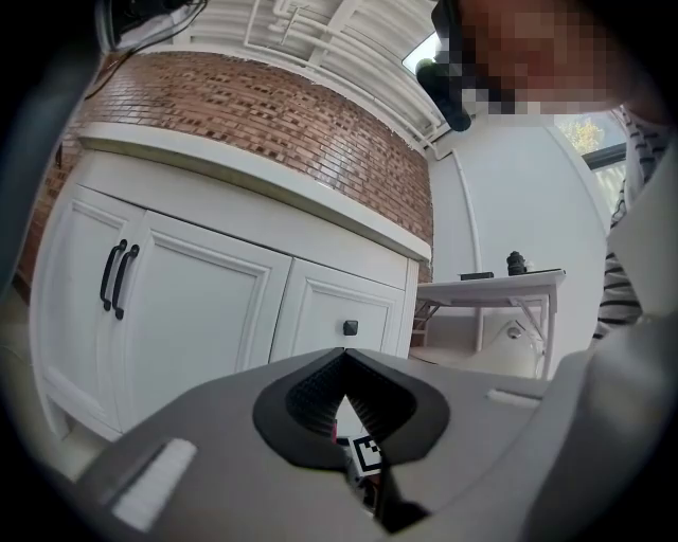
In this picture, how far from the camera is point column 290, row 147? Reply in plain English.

It's roughly 0.828 m from the lens.

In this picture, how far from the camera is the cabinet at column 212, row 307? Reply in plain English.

It's roughly 0.216 m from the lens.

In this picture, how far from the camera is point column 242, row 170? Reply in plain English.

It's roughly 0.223 m from the lens.

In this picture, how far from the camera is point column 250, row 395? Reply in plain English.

It's roughly 0.051 m from the lens.

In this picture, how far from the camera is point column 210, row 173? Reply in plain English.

It's roughly 0.221 m from the lens.

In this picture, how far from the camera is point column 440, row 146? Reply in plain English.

It's roughly 1.563 m from the lens.

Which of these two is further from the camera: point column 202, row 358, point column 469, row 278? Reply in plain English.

That would be point column 469, row 278.

